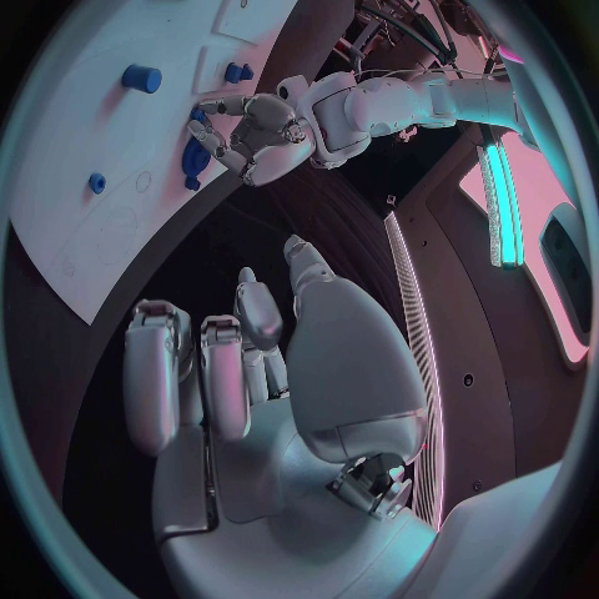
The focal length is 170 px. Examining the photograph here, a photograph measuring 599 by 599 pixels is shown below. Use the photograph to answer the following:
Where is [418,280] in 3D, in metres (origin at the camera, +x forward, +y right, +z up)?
(1.850, 1.602, 0.194)

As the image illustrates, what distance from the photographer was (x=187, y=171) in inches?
7.98

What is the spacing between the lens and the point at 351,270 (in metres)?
1.312

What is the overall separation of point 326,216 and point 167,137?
1380mm

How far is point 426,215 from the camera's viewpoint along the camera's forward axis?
206.3 cm

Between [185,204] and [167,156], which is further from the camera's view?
[185,204]

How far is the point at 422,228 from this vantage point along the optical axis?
2063 mm

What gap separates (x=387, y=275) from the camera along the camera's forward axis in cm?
190.8

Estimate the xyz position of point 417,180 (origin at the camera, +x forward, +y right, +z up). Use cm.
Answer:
(248.0, 238.6, 186.0)

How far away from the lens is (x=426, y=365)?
1338mm

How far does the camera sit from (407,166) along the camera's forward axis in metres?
2.398

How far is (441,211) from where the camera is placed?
1790 millimetres

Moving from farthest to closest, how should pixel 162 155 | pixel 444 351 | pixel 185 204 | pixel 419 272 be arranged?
pixel 419 272
pixel 444 351
pixel 185 204
pixel 162 155

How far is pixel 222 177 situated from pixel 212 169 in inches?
3.46

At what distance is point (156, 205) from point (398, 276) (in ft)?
8.769

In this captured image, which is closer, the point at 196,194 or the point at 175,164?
the point at 175,164

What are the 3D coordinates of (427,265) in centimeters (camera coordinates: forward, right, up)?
(179.4, 172.3, 35.2)

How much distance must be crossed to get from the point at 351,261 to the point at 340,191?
104.6 cm

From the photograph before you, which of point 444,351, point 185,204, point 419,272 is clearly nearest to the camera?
point 185,204

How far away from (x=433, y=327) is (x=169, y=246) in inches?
82.23

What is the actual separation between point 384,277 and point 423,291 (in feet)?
1.797

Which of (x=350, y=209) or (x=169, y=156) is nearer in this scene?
(x=169, y=156)

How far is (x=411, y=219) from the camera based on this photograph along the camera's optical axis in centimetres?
236.2
